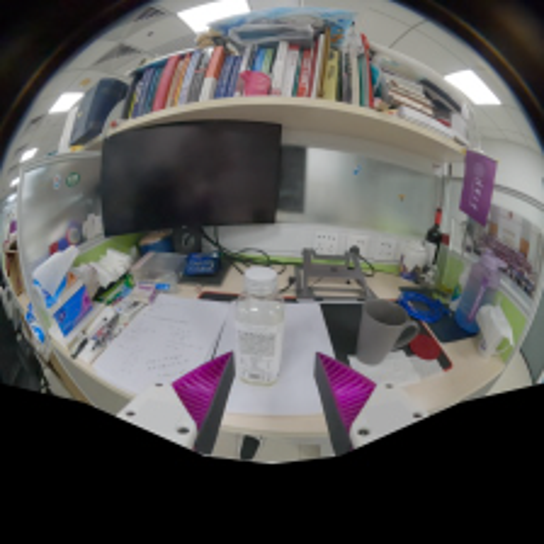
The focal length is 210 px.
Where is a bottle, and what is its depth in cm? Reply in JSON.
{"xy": [258, 314], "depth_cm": 23.2}
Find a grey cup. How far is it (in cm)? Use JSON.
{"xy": [384, 326], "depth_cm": 27.7}
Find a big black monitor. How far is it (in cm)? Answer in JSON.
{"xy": [202, 173], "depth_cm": 52.6}
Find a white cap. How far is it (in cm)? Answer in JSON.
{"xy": [258, 280], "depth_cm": 22.4}
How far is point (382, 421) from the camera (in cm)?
6.0
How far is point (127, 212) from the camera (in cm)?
50.4
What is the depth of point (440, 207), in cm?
60.5
